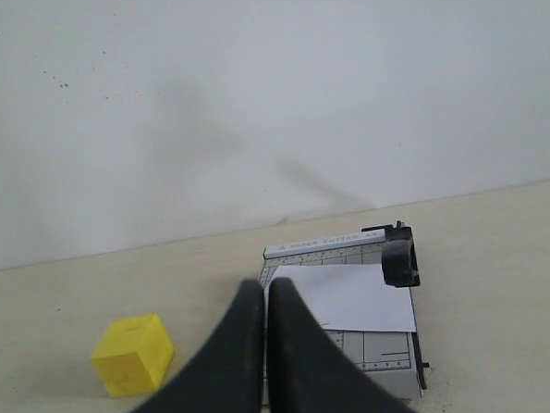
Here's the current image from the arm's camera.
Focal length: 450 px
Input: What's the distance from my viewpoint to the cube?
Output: About 50.0 centimetres.
